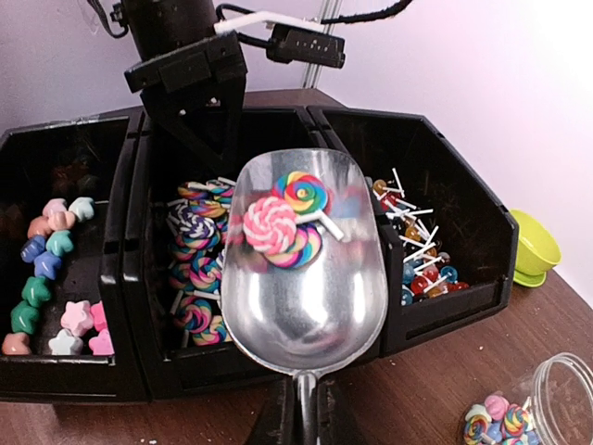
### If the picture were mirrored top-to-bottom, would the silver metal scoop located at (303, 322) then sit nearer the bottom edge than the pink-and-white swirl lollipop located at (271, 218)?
no

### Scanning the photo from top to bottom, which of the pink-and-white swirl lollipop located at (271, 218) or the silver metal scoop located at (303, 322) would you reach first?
the pink-and-white swirl lollipop

